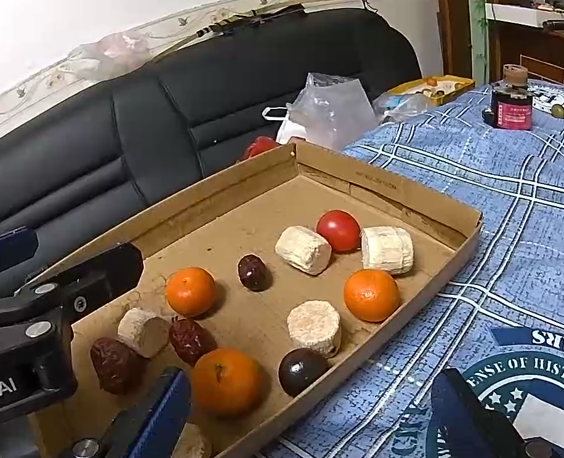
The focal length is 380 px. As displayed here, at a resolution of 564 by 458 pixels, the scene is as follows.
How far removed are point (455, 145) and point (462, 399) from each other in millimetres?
332

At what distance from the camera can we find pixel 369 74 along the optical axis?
118.6 centimetres

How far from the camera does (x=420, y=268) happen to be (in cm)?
25.2

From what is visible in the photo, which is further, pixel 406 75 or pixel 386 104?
pixel 406 75

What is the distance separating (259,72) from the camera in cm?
107.3

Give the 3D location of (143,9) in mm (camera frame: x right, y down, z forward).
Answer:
(-463, -731, 1035)

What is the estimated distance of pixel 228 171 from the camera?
0.336m

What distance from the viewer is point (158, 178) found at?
99.6cm

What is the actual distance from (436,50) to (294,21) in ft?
2.470

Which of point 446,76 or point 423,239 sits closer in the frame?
point 423,239

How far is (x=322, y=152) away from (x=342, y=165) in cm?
2.6

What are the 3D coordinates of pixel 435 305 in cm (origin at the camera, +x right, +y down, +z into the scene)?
(9.9, 4.8, 22.8)

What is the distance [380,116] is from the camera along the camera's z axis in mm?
999

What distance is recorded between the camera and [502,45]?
103.2cm

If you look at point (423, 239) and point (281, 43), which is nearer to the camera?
point (423, 239)

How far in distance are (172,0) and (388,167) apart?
109.4cm

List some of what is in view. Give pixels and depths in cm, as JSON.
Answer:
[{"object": "dark round fruit", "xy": [302, 370], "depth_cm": 17.9}, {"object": "shallow cardboard tray", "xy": [390, 181], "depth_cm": 29.4}, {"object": "red tomato", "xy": [338, 231], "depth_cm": 26.3}]

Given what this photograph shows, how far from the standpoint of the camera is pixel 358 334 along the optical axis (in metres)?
0.216
